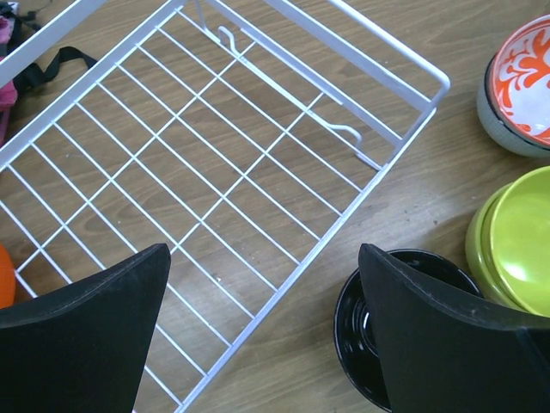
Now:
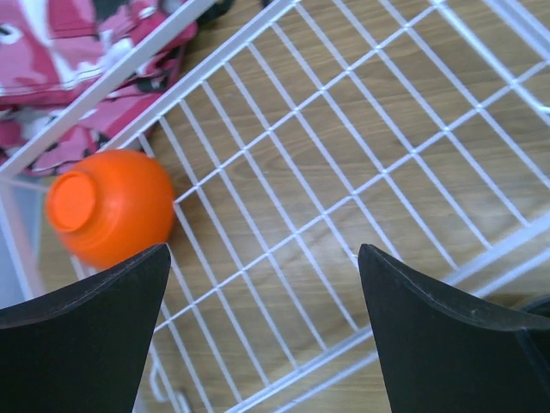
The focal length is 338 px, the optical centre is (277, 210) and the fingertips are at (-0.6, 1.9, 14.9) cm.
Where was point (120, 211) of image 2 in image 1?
out of view
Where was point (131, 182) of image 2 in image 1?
out of view
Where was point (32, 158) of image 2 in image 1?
out of view
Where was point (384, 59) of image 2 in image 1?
[208, 105]
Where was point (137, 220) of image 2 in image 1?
out of view
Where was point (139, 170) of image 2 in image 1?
out of view
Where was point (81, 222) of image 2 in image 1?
out of view
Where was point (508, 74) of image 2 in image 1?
[303, 105]
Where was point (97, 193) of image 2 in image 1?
out of view
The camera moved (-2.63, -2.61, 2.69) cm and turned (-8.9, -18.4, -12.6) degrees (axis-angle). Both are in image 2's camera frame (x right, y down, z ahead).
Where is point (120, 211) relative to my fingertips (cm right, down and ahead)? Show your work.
Same point in image 1: out of view, so can't triangulate
Estimated depth ≈ 26.0 cm
Right of the camera = (x - centre x) * depth / focal length = (120 - 277) * 26.0 / 338 = -12.1 cm
Down from the camera = (y - centre y) * depth / focal length = (211 - 210) * 26.0 / 338 = 0.1 cm
From the fingertips = (right, down, depth) - fingertips = (-12.1, 0.1, 26.0) - (-0.6, 1.9, 14.9) = (-11.5, -1.8, 11.1) cm
Between the fingers? no
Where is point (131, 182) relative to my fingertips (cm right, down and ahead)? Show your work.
Same point in image 1: out of view, so can't triangulate
Estimated depth ≈ 26.7 cm
Right of the camera = (x - centre x) * depth / focal length = (131 - 277) * 26.7 / 338 = -11.5 cm
Down from the camera = (y - centre y) * depth / focal length = (182 - 210) * 26.7 / 338 = -2.2 cm
From the fingertips = (right, down, depth) - fingertips = (-11.5, -2.2, 26.7) - (-0.6, 1.9, 14.9) = (-10.9, -4.1, 11.8) cm
Between the fingers? no
